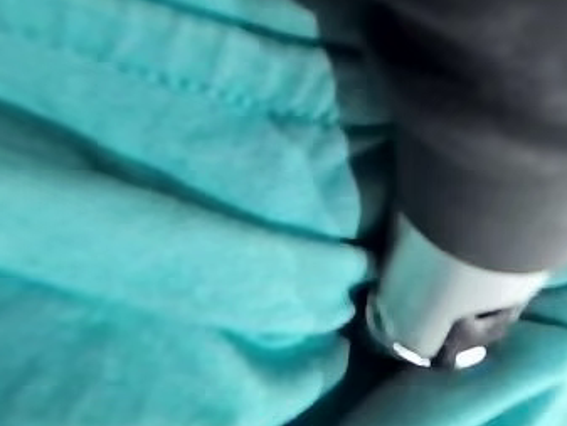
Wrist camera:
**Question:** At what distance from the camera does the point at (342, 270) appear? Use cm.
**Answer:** 8.5

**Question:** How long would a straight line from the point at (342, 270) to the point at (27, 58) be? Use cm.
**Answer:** 6.2

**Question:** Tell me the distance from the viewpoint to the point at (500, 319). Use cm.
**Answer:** 8.8

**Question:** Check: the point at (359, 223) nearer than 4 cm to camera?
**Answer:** Nope.

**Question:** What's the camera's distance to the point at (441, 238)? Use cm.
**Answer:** 7.8

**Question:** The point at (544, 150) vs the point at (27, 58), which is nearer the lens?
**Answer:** point at (544, 150)

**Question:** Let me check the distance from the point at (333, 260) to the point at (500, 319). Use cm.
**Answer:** 3.1

